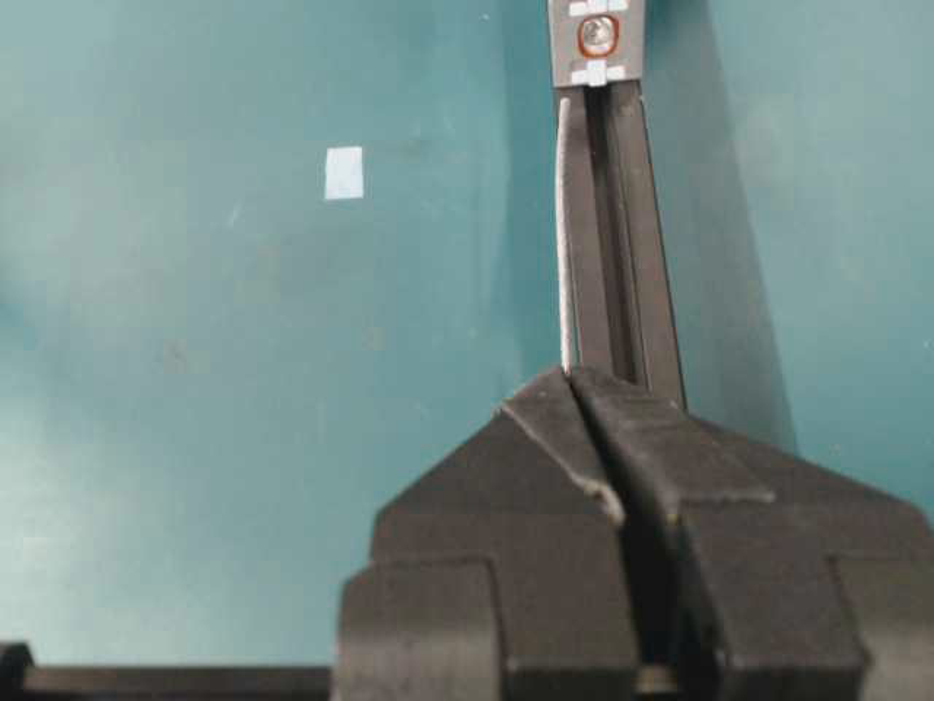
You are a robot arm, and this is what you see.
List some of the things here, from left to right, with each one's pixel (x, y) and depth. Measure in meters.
white tape piece: [345, 178], 0.265 m
silver metal bracket: [593, 43], 0.208 m
dark aluminum extrusion rail: [620, 288], 0.198 m

